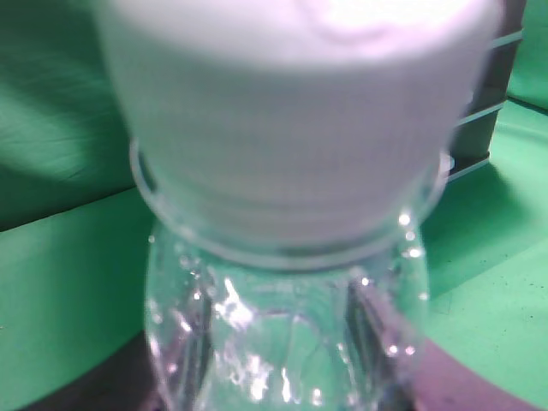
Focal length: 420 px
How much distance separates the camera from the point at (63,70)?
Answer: Approximately 0.527 m.
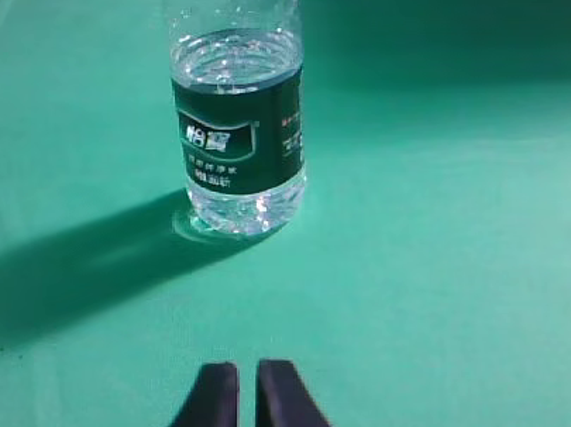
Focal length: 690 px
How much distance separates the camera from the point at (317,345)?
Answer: Approximately 0.293 m.
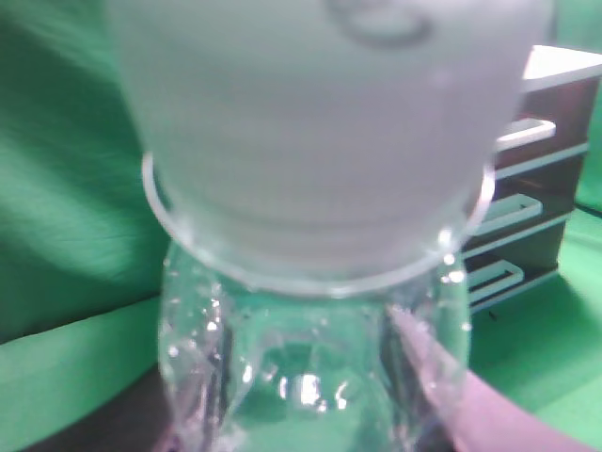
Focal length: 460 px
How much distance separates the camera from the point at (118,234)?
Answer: Approximately 0.603 m.
